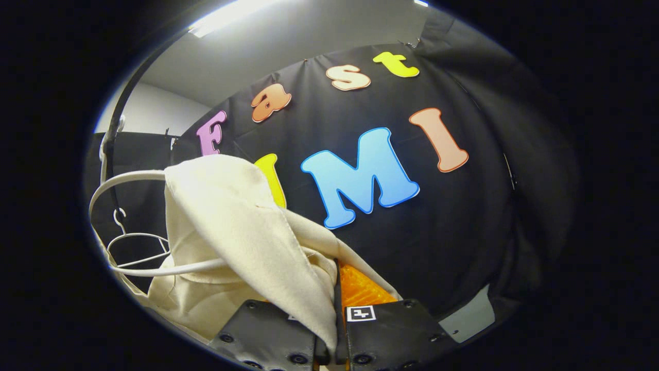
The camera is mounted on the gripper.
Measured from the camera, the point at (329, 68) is 0.61 m away.
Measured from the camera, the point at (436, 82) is 0.51 m away.
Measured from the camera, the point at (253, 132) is 0.64 m away.
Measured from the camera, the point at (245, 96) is 0.67 m away.
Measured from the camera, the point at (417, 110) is 0.53 m away.
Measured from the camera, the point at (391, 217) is 0.53 m away.
